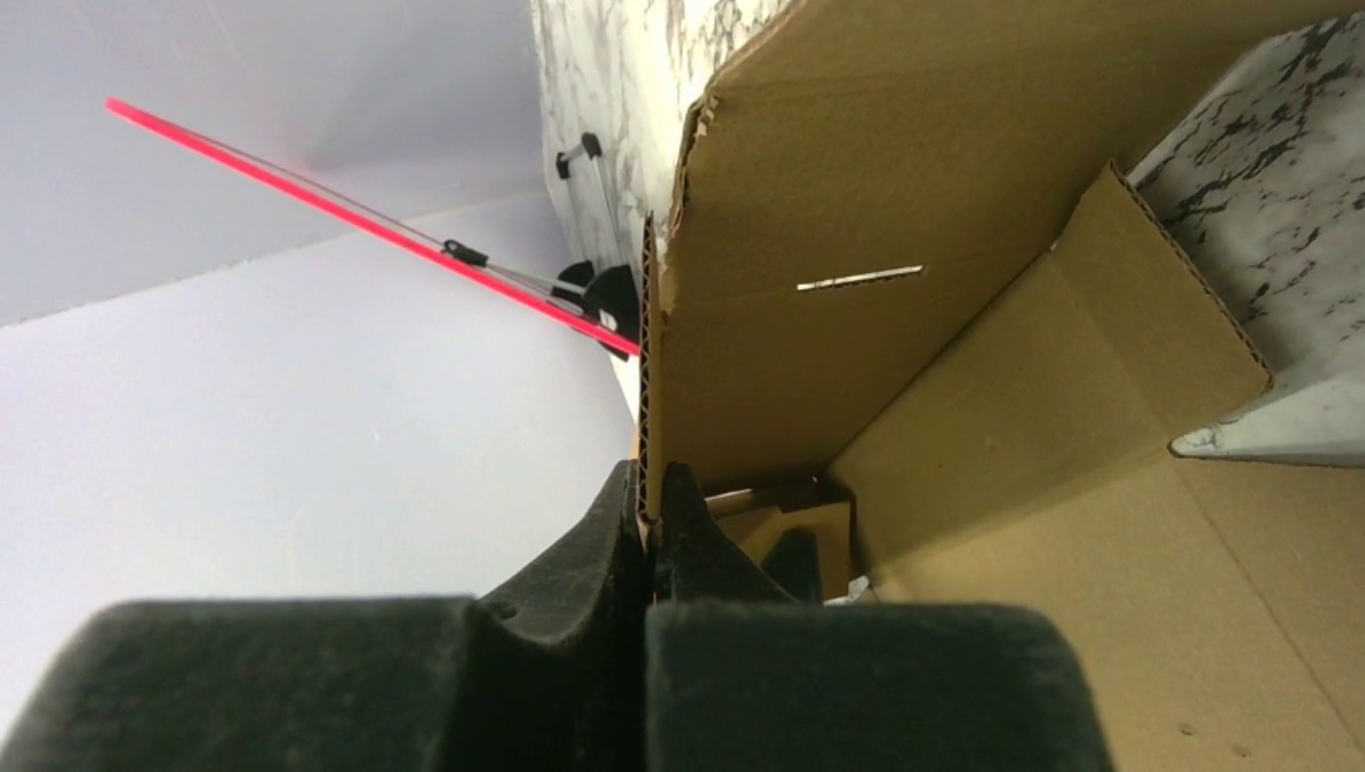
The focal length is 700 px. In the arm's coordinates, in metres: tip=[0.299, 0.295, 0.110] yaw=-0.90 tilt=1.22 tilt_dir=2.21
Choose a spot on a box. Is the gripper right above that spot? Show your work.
Box: pixel (945, 338)
Where the gripper would land: (1016, 368)
Offset right in the picture ~ -0.021 m
Offset up in the picture ~ -0.007 m, ignoring height (the point only appears above the landing spot because of the viewpoint)
Picture right, in the arm's axes = (cos(yaw), sin(yaw)) = (cos(-0.90), sin(-0.90)) = (0.622, -0.783)
Picture up, in the arm's axes = (-sin(yaw), cos(yaw)) = (0.783, 0.622)
Move = offset right * picture right + offset up * picture up = -0.021 * (0.622, -0.783) + (-0.007) * (0.783, 0.622) = (-0.019, 0.012) m
Target = tip + move = (0.299, 0.295) + (-0.019, 0.012) = (0.280, 0.307) m
Distance to move = sqrt((-0.019)**2 + 0.012**2) = 0.022 m
Lined up (within 0.02 m)? 0.022 >= 0.02, so no
